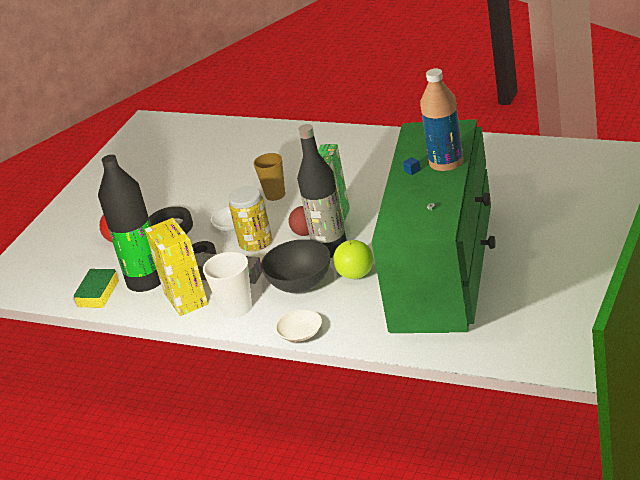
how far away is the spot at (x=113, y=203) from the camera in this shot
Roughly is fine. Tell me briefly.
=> Roughly 9 feet.
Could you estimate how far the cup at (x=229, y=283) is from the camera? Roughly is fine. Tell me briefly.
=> 9 feet or so.
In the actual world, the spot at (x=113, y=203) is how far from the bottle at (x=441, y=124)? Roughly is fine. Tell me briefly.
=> Somewhere around 2 feet.
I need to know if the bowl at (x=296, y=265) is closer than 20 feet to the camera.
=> Yes.
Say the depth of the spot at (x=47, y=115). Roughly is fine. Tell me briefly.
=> 18 feet.
